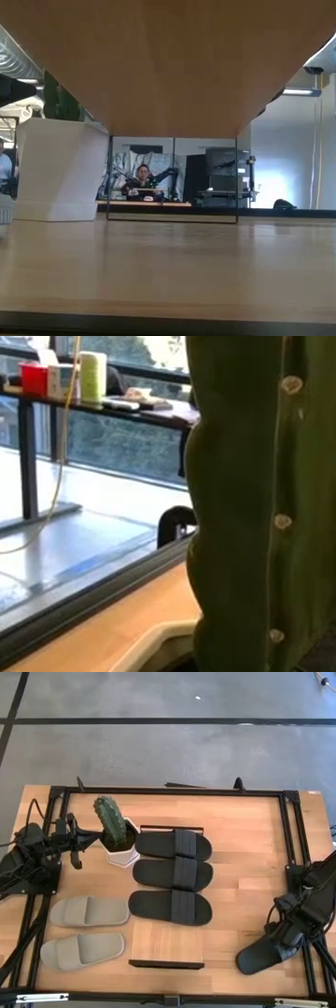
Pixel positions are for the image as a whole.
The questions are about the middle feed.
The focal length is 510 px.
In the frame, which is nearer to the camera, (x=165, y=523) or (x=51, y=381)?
(x=165, y=523)

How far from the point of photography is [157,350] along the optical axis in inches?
150.30

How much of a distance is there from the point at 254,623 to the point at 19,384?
2648mm

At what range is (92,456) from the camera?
421.1 centimetres

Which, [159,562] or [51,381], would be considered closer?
[159,562]

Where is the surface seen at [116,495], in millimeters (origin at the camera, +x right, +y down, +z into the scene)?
(-349, -57, 3899)

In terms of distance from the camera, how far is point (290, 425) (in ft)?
0.32

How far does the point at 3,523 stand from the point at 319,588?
3234mm

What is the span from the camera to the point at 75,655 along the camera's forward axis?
0.42 meters

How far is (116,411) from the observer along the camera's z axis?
233.2 cm

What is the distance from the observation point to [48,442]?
13.706 feet

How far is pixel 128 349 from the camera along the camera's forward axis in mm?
3930

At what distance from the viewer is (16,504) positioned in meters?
3.57

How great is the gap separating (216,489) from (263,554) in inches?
0.73

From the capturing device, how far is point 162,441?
3.88m

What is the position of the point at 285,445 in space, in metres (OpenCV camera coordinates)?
(0.024, -0.012, 0.100)

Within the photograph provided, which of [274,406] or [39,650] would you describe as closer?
[274,406]

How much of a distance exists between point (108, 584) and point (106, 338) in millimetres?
3730

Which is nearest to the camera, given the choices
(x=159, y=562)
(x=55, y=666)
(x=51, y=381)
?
(x=55, y=666)

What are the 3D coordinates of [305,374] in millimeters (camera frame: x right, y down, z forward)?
(27, -26, 97)

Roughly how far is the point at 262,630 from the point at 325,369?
0.06 m

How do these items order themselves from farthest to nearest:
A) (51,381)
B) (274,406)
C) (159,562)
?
(51,381) → (159,562) → (274,406)

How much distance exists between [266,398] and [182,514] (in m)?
0.61
